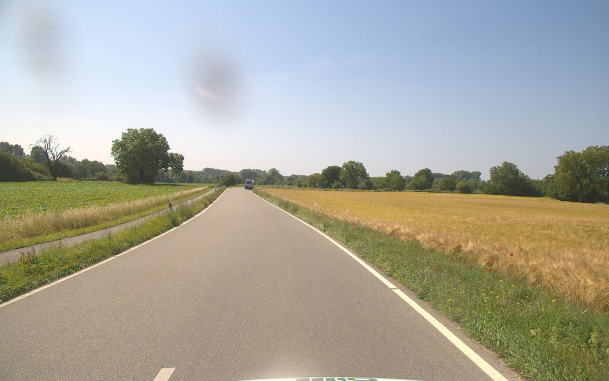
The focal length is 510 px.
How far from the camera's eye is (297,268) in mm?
10304

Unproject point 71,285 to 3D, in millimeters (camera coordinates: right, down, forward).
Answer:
(-4088, 1611, 8791)

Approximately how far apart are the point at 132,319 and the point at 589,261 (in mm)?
7565

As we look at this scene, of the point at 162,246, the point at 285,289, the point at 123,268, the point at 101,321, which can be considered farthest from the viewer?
the point at 162,246

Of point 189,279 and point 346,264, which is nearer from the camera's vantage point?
point 189,279

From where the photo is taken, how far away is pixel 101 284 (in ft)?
28.6

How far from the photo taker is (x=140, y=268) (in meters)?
10.6

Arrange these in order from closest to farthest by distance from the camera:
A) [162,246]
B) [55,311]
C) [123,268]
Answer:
[55,311]
[123,268]
[162,246]

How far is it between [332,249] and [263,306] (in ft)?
23.1

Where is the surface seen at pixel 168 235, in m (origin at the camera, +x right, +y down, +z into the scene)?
(-4.93, 1.60, 17.96)

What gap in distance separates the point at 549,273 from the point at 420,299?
2.40 metres

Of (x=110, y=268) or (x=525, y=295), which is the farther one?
(x=110, y=268)

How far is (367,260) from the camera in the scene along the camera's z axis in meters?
11.6

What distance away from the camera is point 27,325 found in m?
6.22

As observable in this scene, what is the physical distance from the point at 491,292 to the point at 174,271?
235 inches

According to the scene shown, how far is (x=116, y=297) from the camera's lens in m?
7.72

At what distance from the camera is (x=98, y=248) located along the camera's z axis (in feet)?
39.9

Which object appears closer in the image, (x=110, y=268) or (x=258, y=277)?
(x=258, y=277)

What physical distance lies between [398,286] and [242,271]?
122 inches

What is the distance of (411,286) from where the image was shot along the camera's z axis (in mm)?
8273

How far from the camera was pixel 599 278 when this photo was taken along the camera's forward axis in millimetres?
7186

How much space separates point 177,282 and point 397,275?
3.90m

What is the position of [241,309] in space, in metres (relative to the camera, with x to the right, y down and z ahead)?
(-0.88, 1.50, 6.62)
